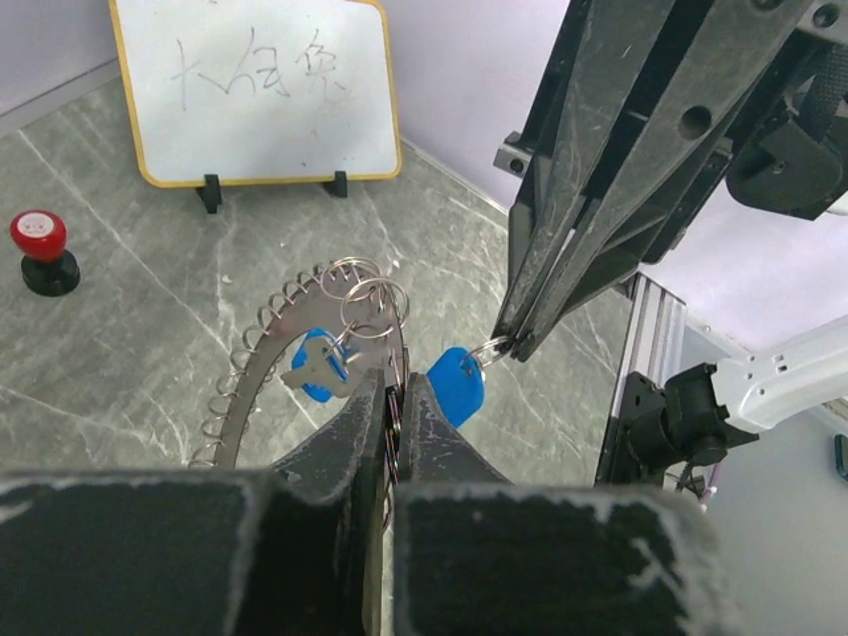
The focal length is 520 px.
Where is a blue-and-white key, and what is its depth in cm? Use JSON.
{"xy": [457, 378], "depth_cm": 15.8}
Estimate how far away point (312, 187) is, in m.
0.627
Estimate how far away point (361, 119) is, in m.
0.625
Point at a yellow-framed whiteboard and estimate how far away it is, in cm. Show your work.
Location: (252, 92)
Opposite edges: (126, 94), (393, 85)
Span in the image = √((393 − 126)² + (94 − 85)²) = 267 px
Actual span ≈ 29.8 cm
Distance = focal length × actual span / span in the image = 520 × 29.8 / 267 = 58.0 cm
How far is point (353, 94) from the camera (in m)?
0.617
